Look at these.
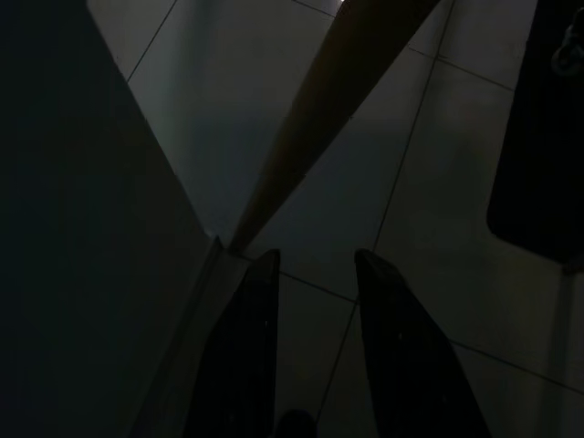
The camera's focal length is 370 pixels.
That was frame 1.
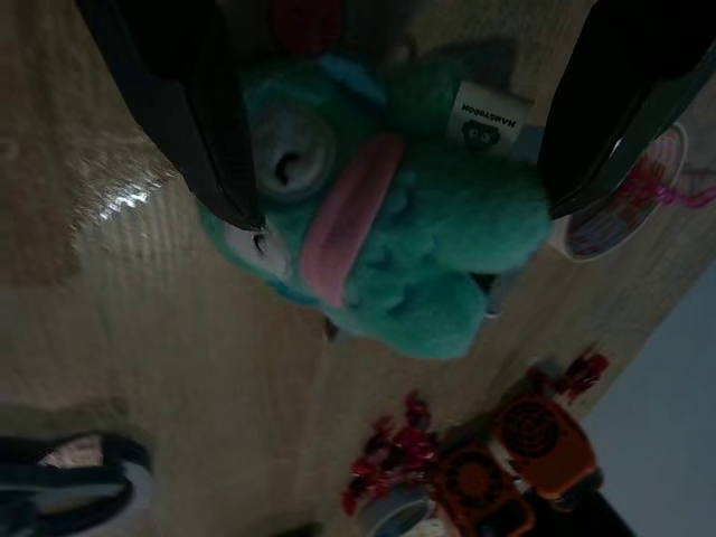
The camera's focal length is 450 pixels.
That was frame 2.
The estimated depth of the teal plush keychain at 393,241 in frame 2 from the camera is 0.108 metres.
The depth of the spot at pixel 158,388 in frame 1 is 0.564 metres.
